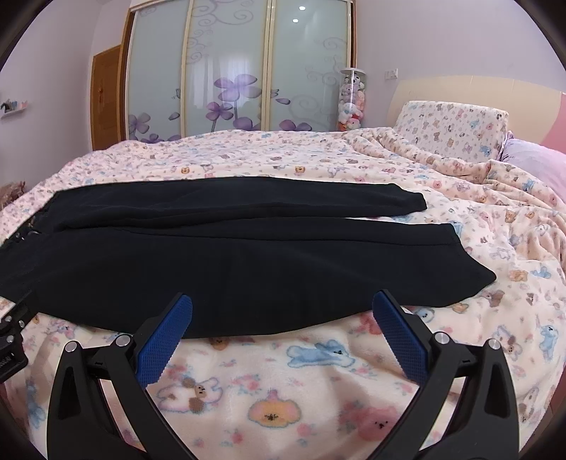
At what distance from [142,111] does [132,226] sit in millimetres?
2263

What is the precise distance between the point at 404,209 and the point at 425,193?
0.121 meters

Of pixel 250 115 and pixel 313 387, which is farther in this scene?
pixel 250 115

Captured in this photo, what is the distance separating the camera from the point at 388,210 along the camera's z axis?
1.072ft

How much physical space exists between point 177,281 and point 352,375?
166mm

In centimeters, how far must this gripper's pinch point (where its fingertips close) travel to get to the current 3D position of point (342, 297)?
5.8

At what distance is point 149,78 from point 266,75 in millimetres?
1232

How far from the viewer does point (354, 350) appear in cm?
13.5

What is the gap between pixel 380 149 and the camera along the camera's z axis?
78.6 cm

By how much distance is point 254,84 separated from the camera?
1.741m

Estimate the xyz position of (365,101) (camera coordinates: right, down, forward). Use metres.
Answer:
(0.753, -1.187, 1.650)

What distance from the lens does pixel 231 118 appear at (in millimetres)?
1880

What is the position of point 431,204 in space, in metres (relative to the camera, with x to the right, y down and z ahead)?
(0.288, -0.051, 0.352)

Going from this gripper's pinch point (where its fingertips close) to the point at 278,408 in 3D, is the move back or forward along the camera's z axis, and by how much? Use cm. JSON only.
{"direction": "back", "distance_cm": 4.0}

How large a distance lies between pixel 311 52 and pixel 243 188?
6.957 ft

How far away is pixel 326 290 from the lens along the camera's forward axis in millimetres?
170

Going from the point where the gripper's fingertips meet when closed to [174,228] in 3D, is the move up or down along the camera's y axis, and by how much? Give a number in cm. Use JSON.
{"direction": "up", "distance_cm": 3.9}

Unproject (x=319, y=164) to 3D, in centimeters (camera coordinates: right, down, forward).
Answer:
(10.1, -18.5, 58.8)

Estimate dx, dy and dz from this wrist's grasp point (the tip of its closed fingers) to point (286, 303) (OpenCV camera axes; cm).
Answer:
(0.2, 1.9, 3.2)

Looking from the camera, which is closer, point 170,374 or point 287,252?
point 170,374

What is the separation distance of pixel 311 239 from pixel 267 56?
2.157 m

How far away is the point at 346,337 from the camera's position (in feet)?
0.475

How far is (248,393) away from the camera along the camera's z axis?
9.9 cm

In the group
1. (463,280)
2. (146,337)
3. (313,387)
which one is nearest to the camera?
(146,337)

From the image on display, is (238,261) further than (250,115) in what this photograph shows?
No

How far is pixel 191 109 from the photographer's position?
177.2 centimetres

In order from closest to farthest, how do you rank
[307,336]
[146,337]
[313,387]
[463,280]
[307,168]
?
[146,337], [313,387], [307,336], [463,280], [307,168]
